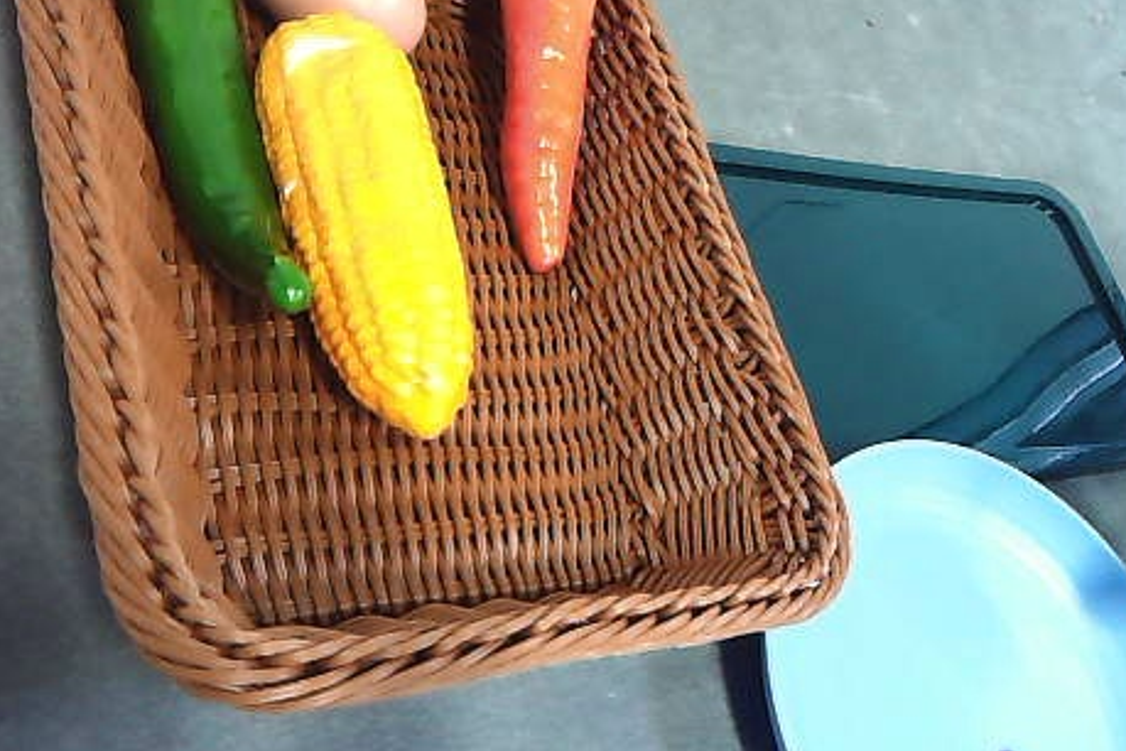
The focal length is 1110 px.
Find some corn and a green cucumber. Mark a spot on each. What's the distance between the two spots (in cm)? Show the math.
Corn: pixel (371, 212), depth ≈ 30.4 cm
Green cucumber: pixel (204, 104), depth ≈ 31.3 cm
Difference across the image ≈ 5.9 cm
Depth difference = 31.3 - 30.4 = 0.9 cm
Total distance = √(difference across the image² + depth difference²) = √(5.9² + 0.9²) = 6.0 cm
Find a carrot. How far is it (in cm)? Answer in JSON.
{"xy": [545, 79], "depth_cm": 37.3}
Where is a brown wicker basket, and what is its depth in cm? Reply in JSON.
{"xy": [641, 457], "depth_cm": 36.5}
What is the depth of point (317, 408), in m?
0.324
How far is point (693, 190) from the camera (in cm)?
37.0
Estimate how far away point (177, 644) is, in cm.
22.6
